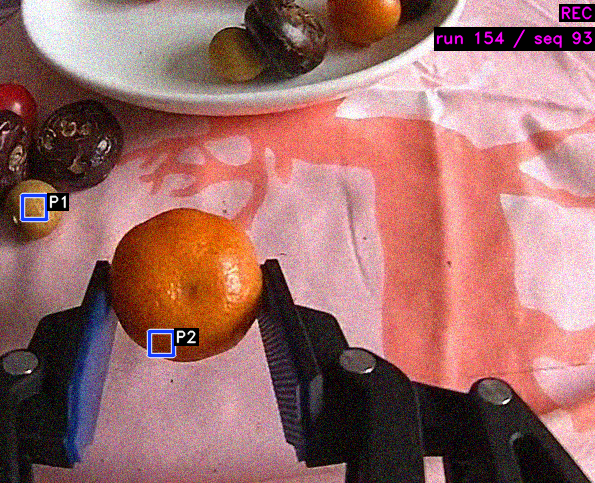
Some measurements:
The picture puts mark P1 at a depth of 15.7 cm.
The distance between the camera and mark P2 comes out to 10.4 cm.
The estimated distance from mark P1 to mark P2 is 9.3 cm.
